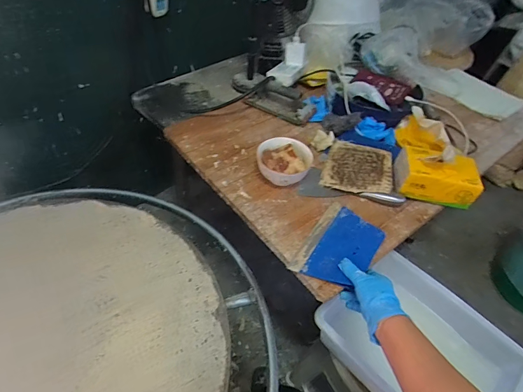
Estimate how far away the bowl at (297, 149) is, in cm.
76.7
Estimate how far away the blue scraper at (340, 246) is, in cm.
66.8
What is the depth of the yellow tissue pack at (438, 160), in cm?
80.2
